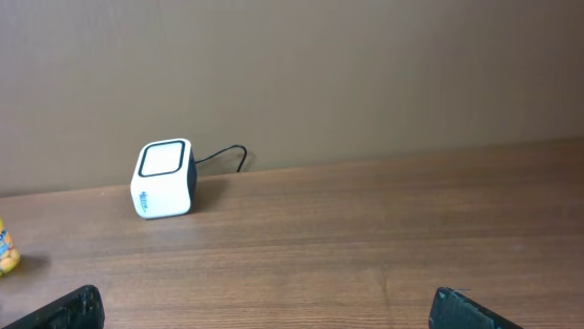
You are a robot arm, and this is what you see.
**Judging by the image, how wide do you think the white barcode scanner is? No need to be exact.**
About 98 mm.

